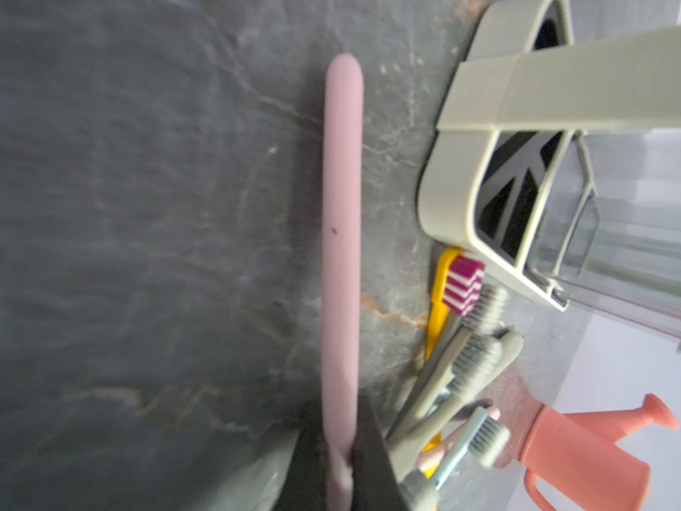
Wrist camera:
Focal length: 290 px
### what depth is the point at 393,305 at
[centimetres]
10.2 centimetres

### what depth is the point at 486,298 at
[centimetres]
11.5 centimetres

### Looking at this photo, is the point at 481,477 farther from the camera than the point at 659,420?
Nope

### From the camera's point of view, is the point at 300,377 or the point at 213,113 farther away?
The point at 300,377

